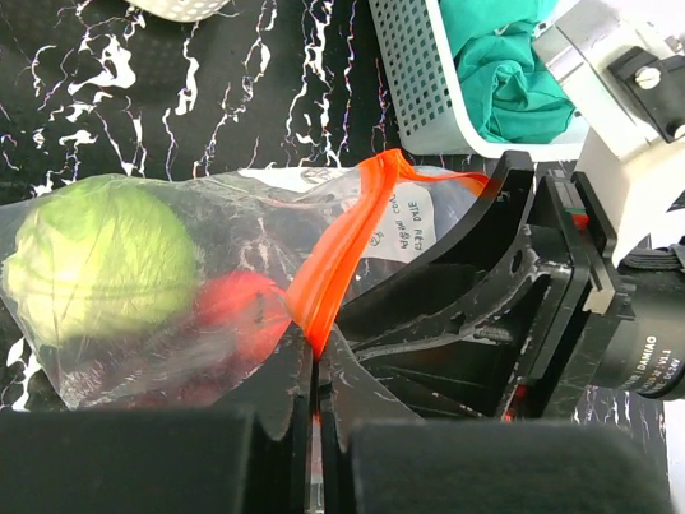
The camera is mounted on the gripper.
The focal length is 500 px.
**What is the Euclidean distance between pixel <632, 213> and pixel <424, 102>? In m, please.**
It comes to 0.336 meters.

**Is pixel <348, 157> in excess of 0.3 meters from the lens?**
yep

**Distance of pixel <595, 228> from the lens? In m, please.**
Approximately 0.164 meters.

